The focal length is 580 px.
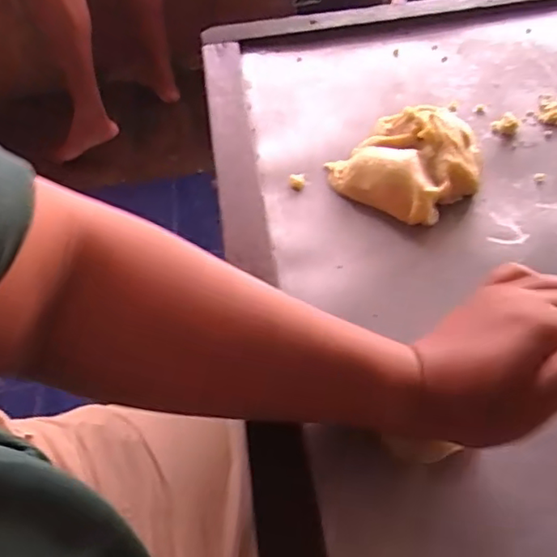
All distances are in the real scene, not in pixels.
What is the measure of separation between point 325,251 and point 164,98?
1.48m

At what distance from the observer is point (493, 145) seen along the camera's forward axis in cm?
52.6

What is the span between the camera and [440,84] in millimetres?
589

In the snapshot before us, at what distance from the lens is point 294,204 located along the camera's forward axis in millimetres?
497

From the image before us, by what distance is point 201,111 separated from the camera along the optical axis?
5.814 ft

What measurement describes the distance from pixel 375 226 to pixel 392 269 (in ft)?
0.17

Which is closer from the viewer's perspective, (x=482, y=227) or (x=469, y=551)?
(x=469, y=551)

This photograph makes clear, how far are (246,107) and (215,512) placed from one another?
0.38 m

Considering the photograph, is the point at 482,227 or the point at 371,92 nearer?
the point at 482,227

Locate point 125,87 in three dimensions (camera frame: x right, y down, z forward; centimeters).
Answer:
(-47.3, -59.5, 179.4)

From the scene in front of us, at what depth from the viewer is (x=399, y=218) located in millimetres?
468

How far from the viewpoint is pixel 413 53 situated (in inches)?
24.55

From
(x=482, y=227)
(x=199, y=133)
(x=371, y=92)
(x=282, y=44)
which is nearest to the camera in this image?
(x=482, y=227)

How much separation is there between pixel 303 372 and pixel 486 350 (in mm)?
99

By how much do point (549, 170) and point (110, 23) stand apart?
4.927 ft

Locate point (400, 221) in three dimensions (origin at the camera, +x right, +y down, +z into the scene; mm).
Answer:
(100, -47, 469)

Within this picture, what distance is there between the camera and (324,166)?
0.52 meters

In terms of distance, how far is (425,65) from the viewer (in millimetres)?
609

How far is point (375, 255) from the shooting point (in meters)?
0.45

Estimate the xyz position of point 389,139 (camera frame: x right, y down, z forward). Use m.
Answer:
(0.098, -0.122, 0.501)

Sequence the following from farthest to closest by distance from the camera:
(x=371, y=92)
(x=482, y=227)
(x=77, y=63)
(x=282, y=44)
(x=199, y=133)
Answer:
(x=199, y=133) → (x=77, y=63) → (x=282, y=44) → (x=371, y=92) → (x=482, y=227)

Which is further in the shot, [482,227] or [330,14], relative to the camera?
[330,14]
